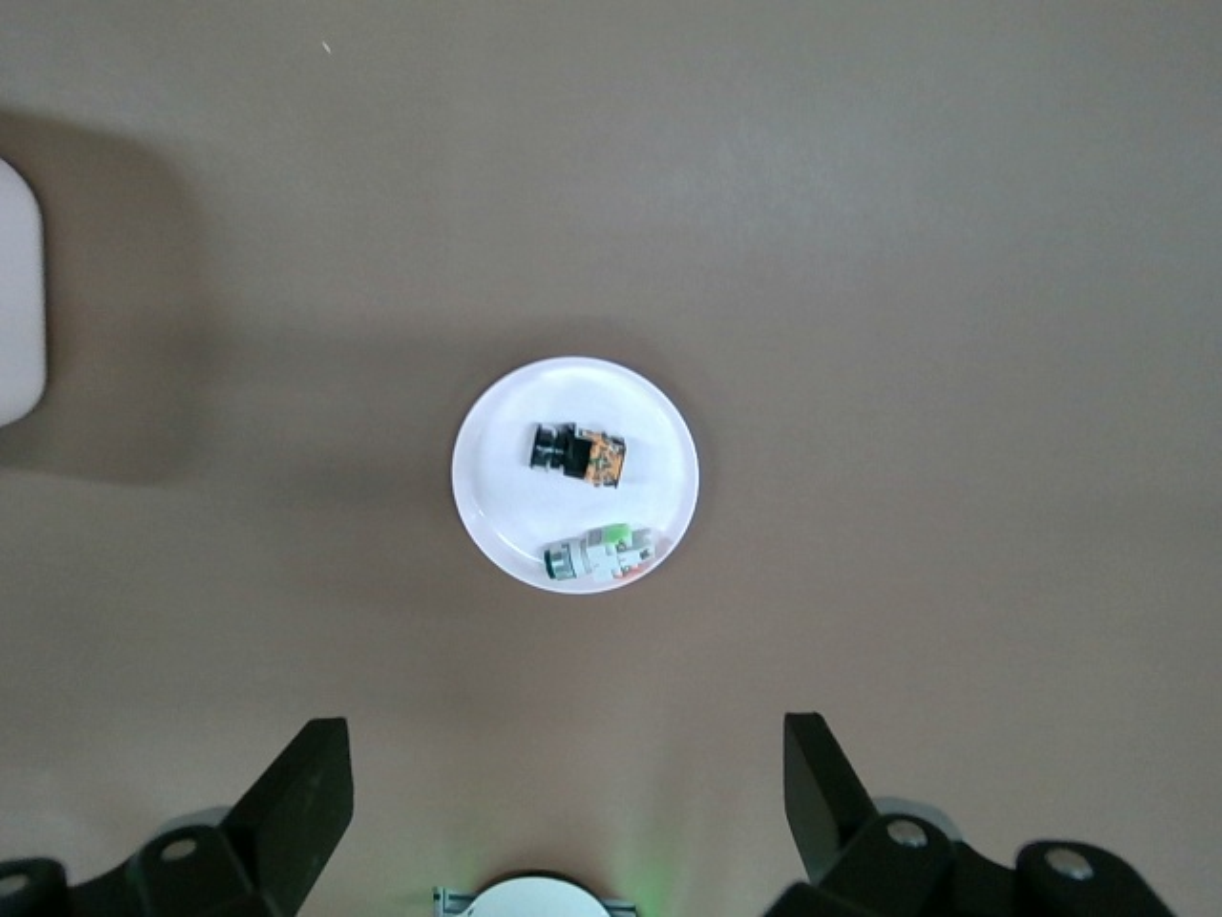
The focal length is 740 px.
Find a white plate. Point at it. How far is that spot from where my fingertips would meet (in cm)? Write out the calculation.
Where the fingertips would meet: pixel (566, 730), depth ≈ 16.4 cm
White plate: pixel (520, 507), depth ≈ 57.5 cm
Forward = object depth - fingertip depth = 57.5 - 16.4 = 41.1 cm
Right of the fingertips ≈ -6.3 cm
Down from the fingertips ≈ -2.4 cm
Distance = √(forward² + right² + down²) = √(41.1² + (-6.3)² + (-2.4)²) = 41.6 cm
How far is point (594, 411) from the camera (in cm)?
55.4
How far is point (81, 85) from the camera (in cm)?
49.8
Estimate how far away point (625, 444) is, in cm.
54.8
